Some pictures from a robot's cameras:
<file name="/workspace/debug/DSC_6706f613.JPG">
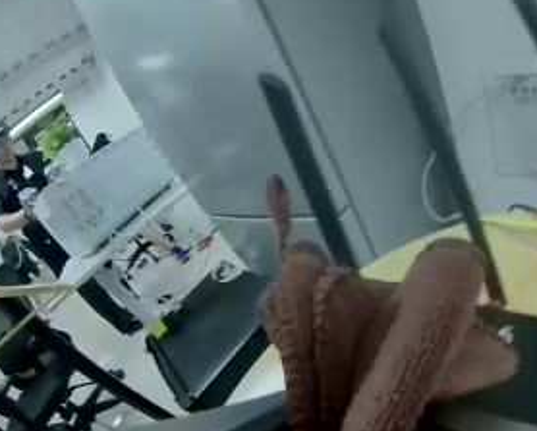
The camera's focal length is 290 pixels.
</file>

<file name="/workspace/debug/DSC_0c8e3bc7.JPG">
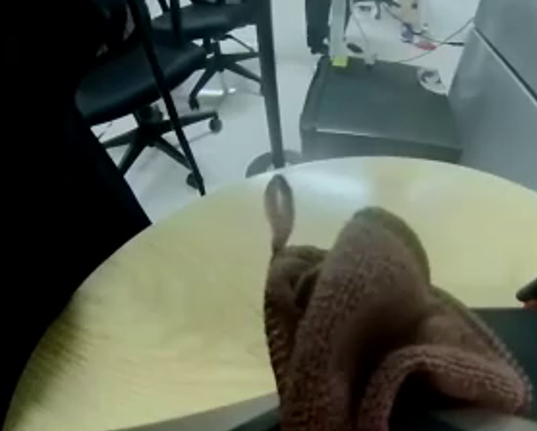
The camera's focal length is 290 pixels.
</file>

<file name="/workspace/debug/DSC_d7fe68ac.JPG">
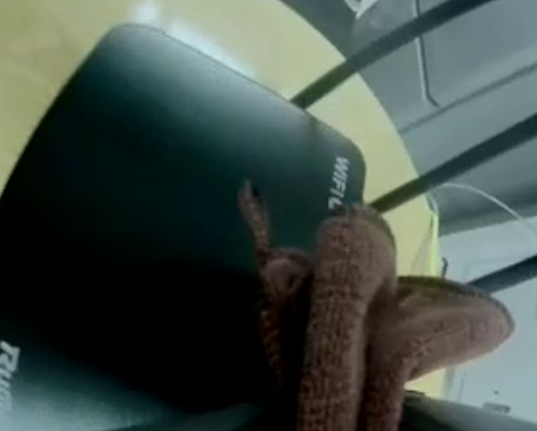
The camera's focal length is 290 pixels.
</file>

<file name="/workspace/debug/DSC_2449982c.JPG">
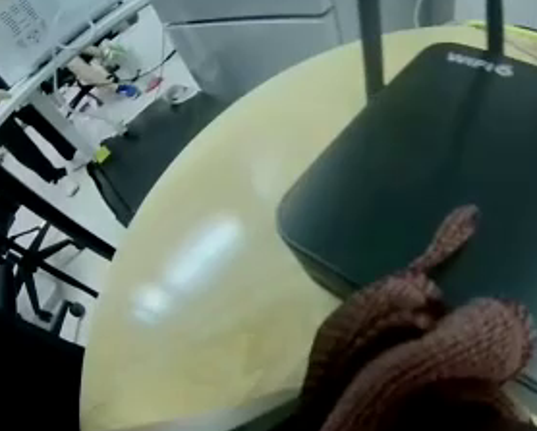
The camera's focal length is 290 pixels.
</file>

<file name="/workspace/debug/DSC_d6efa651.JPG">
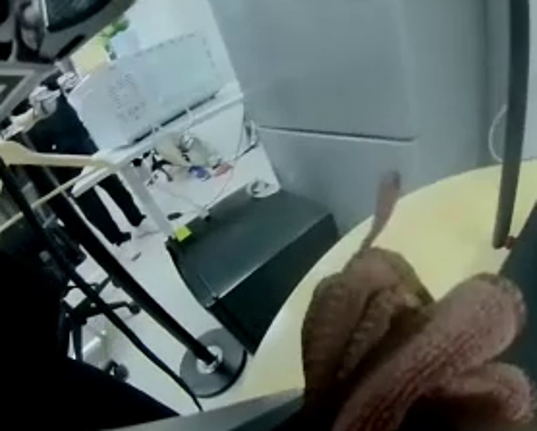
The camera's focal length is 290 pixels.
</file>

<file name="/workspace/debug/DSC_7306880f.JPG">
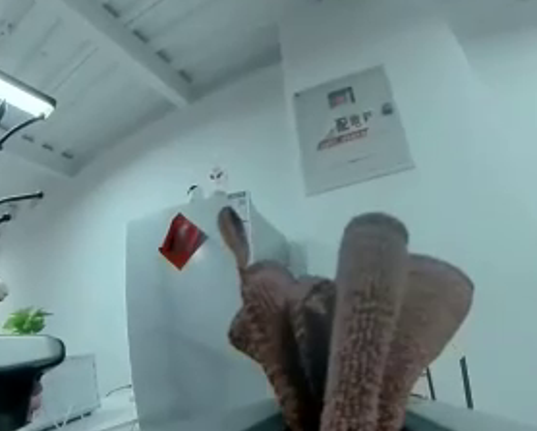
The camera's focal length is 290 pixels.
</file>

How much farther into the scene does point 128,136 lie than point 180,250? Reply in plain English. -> Approximately 160.2 centimeters.
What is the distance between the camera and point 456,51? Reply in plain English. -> I'd say 108.0 centimeters.
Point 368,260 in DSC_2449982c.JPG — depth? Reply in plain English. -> Around 9.4 centimeters.
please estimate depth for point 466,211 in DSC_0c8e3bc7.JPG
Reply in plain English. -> I'd estimate 20.4 centimeters.
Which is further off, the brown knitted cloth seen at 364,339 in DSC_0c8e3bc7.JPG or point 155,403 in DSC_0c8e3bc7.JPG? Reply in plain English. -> Point 155,403 in DSC_0c8e3bc7.JPG, it's more distant.
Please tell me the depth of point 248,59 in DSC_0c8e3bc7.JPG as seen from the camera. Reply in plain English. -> Close to 169.2 centimeters.
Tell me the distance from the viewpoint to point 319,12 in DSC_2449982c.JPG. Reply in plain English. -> It's about 41.3 centimeters away.
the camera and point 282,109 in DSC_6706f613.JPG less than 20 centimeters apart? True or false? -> True
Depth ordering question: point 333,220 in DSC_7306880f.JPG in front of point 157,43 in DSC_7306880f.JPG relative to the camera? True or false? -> True
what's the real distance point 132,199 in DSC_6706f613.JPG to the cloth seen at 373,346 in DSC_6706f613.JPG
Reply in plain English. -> Looks like 110.4 centimeters.
